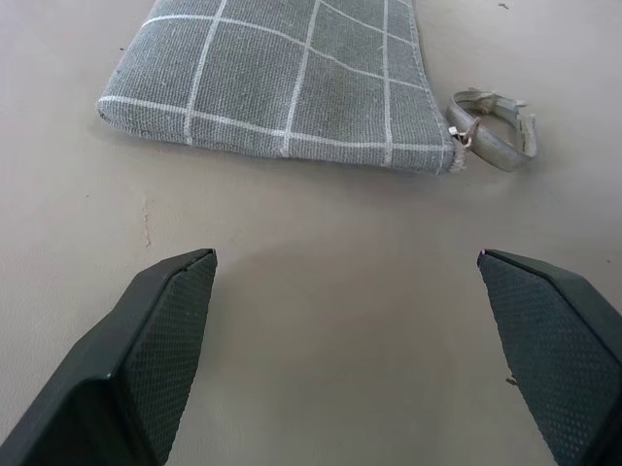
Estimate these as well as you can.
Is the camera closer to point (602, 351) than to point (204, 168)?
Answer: yes
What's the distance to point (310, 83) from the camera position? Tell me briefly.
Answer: The picture puts point (310, 83) at a depth of 13.5 cm.
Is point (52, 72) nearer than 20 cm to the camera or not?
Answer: yes
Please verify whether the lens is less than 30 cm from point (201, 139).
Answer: yes
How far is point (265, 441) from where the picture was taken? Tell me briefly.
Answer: Measured from the camera, point (265, 441) is 8.3 cm away.
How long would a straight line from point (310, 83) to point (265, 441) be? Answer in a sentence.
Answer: A straight line from point (310, 83) to point (265, 441) would be 11.1 cm long.
